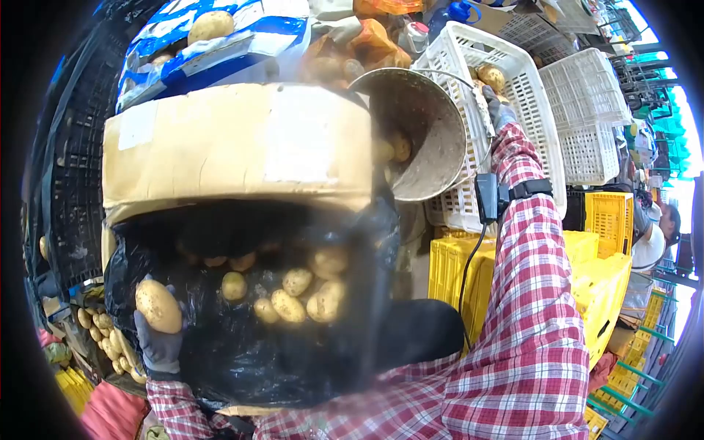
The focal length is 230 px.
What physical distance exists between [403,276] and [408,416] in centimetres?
52.9

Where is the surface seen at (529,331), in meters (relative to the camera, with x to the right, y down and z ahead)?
(0.143, 0.091, 0.142)

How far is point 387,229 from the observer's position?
0.910 ft

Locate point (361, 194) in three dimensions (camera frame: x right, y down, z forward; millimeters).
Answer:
(-4, -39, 271)

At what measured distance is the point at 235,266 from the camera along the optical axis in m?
0.51

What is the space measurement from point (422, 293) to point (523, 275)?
53.6 cm

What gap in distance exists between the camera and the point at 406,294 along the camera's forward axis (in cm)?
67.7

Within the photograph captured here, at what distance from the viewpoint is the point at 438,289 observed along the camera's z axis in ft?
1.83

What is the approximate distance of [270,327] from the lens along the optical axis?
18.78 inches

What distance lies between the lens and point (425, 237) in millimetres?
690

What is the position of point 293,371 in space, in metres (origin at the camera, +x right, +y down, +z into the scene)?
(-0.133, 0.271, 0.345)

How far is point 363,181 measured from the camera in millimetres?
271

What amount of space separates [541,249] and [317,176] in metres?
0.26

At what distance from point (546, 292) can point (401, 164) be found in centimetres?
51.7

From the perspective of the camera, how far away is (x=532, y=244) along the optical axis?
20.2 centimetres

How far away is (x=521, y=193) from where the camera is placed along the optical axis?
0.25 metres

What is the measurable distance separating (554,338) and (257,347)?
53.7 cm

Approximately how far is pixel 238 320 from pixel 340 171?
1.637ft
